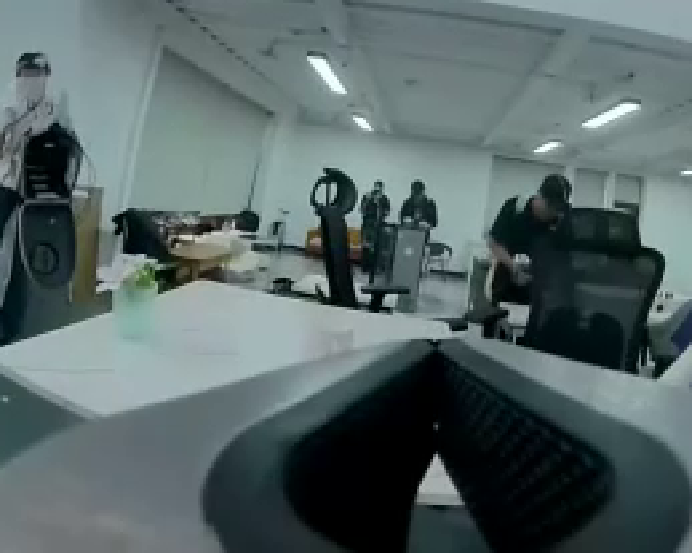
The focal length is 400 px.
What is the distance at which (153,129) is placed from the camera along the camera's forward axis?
12.750 feet

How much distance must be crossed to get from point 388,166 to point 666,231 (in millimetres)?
4330

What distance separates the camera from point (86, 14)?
8.300 feet

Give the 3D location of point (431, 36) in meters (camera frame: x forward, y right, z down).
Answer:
(2.878, 0.680, -1.973)

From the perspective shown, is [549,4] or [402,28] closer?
[549,4]

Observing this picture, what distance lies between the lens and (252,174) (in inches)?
242.96

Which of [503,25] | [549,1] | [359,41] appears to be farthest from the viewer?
[359,41]

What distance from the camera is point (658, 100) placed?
10.211 ft

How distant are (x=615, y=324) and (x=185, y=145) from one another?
4.563 metres

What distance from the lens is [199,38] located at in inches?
151.72

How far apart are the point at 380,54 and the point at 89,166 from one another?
2892mm

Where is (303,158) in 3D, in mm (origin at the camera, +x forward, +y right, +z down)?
(6108, -696, -1771)

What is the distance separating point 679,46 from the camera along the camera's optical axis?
170.2cm

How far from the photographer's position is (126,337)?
724 mm

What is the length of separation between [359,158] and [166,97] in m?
3.027

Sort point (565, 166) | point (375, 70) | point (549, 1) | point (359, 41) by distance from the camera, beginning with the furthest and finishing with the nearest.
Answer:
point (565, 166) → point (375, 70) → point (359, 41) → point (549, 1)

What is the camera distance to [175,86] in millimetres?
3954

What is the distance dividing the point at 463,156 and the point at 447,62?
2382 mm

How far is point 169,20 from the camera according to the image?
131.94 inches

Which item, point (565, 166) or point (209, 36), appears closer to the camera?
point (209, 36)

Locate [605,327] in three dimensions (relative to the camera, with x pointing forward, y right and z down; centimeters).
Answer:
(131.0, 89.8, 23.3)

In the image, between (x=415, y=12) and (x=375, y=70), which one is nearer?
(x=415, y=12)

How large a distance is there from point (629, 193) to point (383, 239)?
12.276 ft
